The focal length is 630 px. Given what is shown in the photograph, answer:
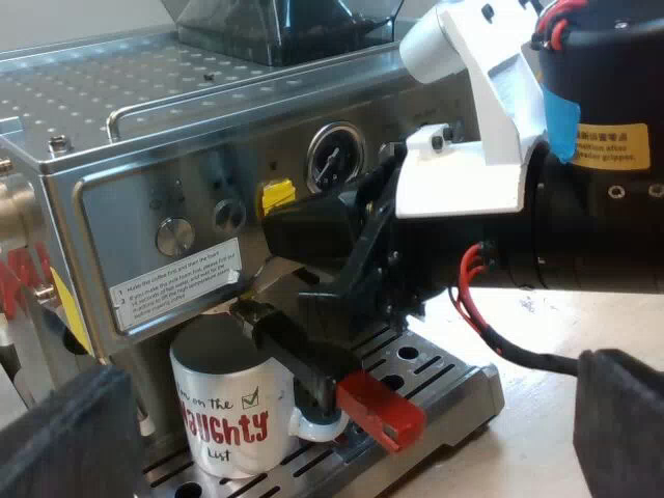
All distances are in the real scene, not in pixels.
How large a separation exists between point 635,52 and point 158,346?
1.184 feet

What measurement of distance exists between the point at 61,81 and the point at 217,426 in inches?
9.33

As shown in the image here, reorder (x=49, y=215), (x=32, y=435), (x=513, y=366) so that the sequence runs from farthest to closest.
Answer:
1. (x=513, y=366)
2. (x=49, y=215)
3. (x=32, y=435)

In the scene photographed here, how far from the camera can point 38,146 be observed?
0.895 ft

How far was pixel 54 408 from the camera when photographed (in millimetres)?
98

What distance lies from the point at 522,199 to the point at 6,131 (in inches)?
9.09

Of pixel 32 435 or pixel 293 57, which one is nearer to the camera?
pixel 32 435

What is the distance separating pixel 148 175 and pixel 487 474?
1.227 ft

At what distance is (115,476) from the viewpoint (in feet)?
0.361

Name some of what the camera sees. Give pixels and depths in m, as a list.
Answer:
- espresso machine [125, 209]: 0.280 m
- mug [223, 410]: 0.416 m

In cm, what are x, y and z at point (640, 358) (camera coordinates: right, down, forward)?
(29.9, 9.4, 63.3)

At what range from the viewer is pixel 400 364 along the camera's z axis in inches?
21.68

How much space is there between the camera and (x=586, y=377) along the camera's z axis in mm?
113

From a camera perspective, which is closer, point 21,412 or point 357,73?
point 357,73

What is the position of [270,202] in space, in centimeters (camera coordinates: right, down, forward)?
(-3.7, -3.3, 33.4)

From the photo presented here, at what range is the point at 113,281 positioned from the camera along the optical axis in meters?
0.290

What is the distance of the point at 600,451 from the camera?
0.109 m

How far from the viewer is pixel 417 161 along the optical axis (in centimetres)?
28.4
